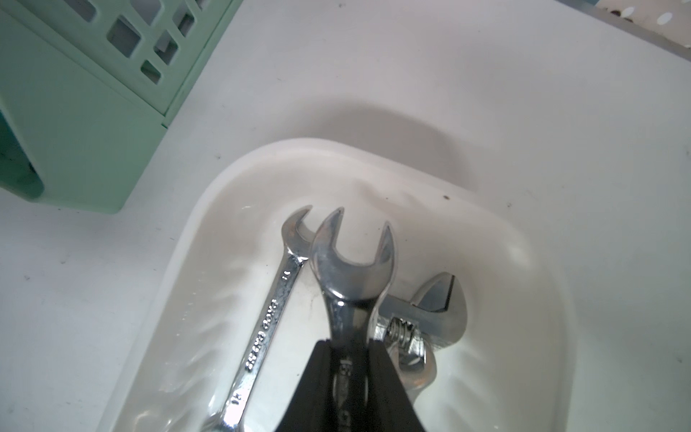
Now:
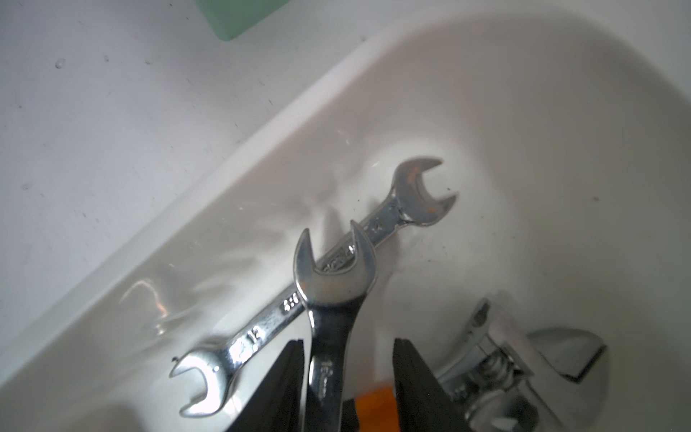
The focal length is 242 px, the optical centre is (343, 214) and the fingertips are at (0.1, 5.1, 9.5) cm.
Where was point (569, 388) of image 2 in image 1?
[443, 317]
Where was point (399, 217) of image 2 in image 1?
[297, 261]
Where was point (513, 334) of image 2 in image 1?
[396, 304]
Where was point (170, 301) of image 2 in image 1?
[168, 410]
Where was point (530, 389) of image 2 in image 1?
[420, 332]
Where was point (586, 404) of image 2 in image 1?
[457, 320]
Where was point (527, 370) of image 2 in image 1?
[413, 322]
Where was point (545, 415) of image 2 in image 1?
[433, 343]
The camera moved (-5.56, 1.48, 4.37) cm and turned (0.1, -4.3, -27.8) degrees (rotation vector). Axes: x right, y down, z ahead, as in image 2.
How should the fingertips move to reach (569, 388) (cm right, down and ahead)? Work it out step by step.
Same point in image 1: (443, 317)
Lens distortion: small
With the camera's turn undone = (443, 317) rotated by (-0.1, 4.3, 27.8) degrees = (402, 360)
Shift in x = 402 - 569 = -167 px
Pixels from centre = 402 - 343 = 59 px
Depth = (focal length * move right - pixels from centre * move ahead) / shift = (242 * (-5.56) - 59 * 4.37) / (-167) = (-1345.52 - 257.83) / (-167) = -1603.35 / (-167) = 9.6 cm
Right of the camera ≈ 9.0 cm
Down from the camera ≈ 6.5 cm
From the fingertips = (right, down, depth) - fingertips = (9.0, 6.5, 9.6) - (0.1, 5.1, 9.5) = (8.9, 1.4, 0.1) cm
Between the fingers? no
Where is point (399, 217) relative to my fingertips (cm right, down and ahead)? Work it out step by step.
Same point in image 1: (297, 261)
Lens distortion: small
With the camera's turn undone = (297, 261) rotated by (-0.1, 4.3, 27.8) degrees = (299, 239)
Shift in x = 299 - 399 = -100 px
Pixels from centre = 299 - 343 = -44 px
Depth = (focal length * move right - pixels from centre * move ahead) / shift = (242 * (-5.56) - (-44) * 4.37) / (-100) = (-1345.52 - (-192.28)) / (-100) = -1153.24 / (-100) = 11.5 cm
Right of the camera = (x - centre x) * depth / focal length = (399 - 343) * 11.5 / 242 = 2.7 cm
Down from the camera = (y - centre y) * depth / focal length = (217 - 214) * 11.5 / 242 = 0.1 cm
From the fingertips = (right, down, depth) - fingertips = (2.7, 0.1, 11.5) - (0.1, 5.1, 9.5) = (2.6, -5.0, 2.0) cm
Between the fingers? no
